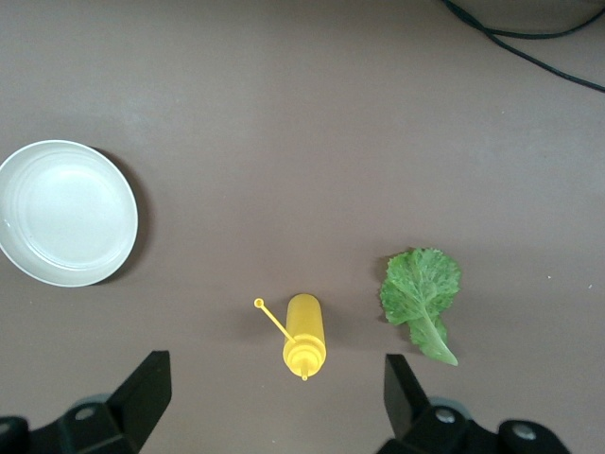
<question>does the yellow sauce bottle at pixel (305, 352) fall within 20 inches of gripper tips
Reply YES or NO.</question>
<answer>YES.</answer>
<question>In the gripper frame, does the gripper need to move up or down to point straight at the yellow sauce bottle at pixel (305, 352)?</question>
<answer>Down.</answer>
